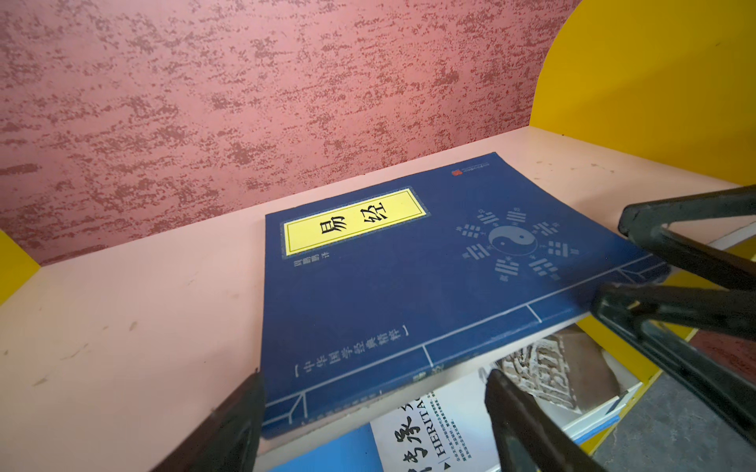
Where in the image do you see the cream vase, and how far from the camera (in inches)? No cream vase in view, so I can't say.
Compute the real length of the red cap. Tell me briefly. I can't find the red cap in this picture.
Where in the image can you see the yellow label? <354, 221>
